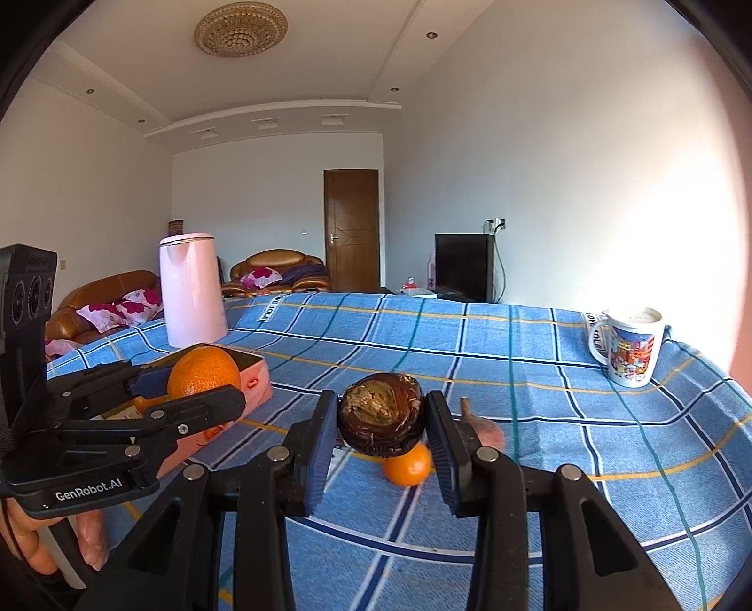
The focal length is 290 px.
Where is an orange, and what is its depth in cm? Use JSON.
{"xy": [207, 368], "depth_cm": 13.1}
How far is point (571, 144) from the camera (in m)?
0.929
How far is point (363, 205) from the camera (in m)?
4.323
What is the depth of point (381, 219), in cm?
445.6
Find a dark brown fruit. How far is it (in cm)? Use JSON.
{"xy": [379, 416], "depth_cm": 10.6}
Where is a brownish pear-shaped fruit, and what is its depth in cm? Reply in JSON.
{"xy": [489, 434], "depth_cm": 18.6}
